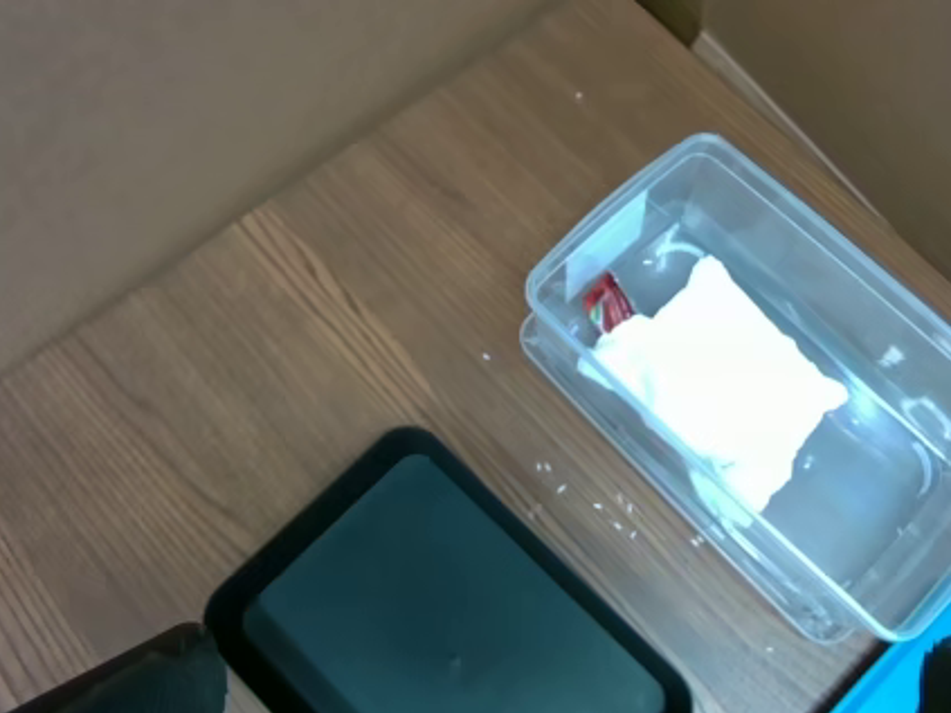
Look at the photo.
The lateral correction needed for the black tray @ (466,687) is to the left.
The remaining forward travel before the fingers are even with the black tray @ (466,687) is 0.278 meters.
